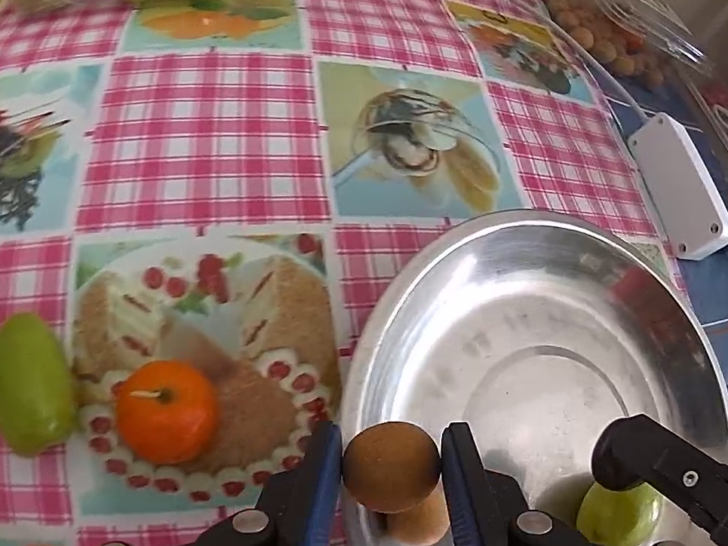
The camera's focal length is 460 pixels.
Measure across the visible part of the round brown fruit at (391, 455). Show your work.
Actual size ~ 2.5 cm
Edges: (391, 421), (391, 513)
Apparent size = 513 - 421 = 92 px
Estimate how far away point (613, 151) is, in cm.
31.9
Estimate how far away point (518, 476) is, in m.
0.198
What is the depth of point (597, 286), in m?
0.241
